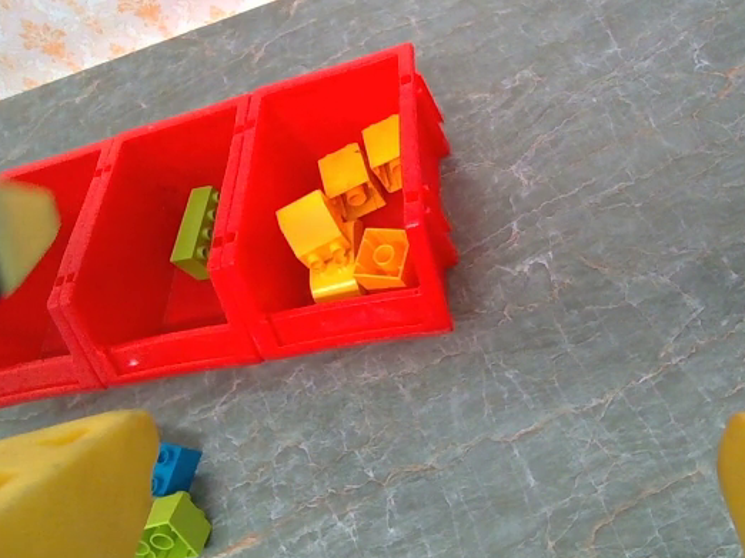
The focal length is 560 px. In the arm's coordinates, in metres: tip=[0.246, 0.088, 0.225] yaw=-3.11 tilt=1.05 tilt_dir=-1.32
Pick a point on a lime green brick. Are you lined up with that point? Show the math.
Lime green brick: pixel (194, 231)
Going straight down, the gripper lands at: (599, 527)
Offset right in the image ~ -0.252 m
Offset up in the image ~ 0.193 m
Image right, in the arm's axes = (cos(yaw), sin(yaw)) = (cos(-3.11), sin(-3.11)) = (-1.000, -0.032)
Image up, in the arm's axes = (-sin(yaw), cos(yaw)) = (0.032, -1.000)
Move = offset right * image right + offset up * image up = -0.252 * (-1.000, -0.032) + 0.193 * (0.032, -1.000) = (0.258, -0.185) m
Goal = tip + move = (0.246, 0.088) + (0.258, -0.185) = (0.504, -0.097) m
Length of the move = sqrt(0.258**2 + (-0.185)**2) = 0.317 m
Lined up (within 0.02 m)? 0.317 >= 0.02, so no
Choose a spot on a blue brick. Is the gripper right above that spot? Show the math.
Blue brick: pixel (173, 467)
Going straight down, the gripper lands at: (599, 527)
Offset right in the image ~ -0.241 m
Offset up in the image ~ 0.036 m
Image right, in the arm's axes = (cos(yaw), sin(yaw)) = (cos(-3.11), sin(-3.11)) = (-1.000, -0.032)
Image up, in the arm's axes = (-sin(yaw), cos(yaw)) = (0.032, -1.000)
Move = offset right * image right + offset up * image up = -0.241 * (-1.000, -0.032) + 0.036 * (0.032, -1.000) = (0.242, -0.028) m
Goal = tip + move = (0.246, 0.088) + (0.242, -0.028) = (0.488, 0.060) m
Length of the move = sqrt(0.242**2 + (-0.028)**2) = 0.244 m
Lined up (within 0.02 m)? 0.244 >= 0.02, so no
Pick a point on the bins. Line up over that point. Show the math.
Bins: pixel (427, 220)
Going straight down, the gripper lands at: (599, 527)
Offset right in the image ~ -0.059 m
Offset up in the image ~ 0.141 m
Image right, in the arm's axes = (cos(yaw), sin(yaw)) = (cos(-3.11), sin(-3.11)) = (-1.000, -0.032)
Image up, in the arm's axes = (-sin(yaw), cos(yaw)) = (0.032, -1.000)
Move = offset right * image right + offset up * image up = -0.059 * (-1.000, -0.032) + 0.141 * (0.032, -1.000) = (0.064, -0.139) m
Goal = tip + move = (0.246, 0.088) + (0.064, -0.139) = (0.310, -0.051) m
Length of the move = sqrt(0.064**2 + (-0.139)**2) = 0.153 m
Lined up before the move (within 0.02 m)? 0.153 >= 0.02, so no
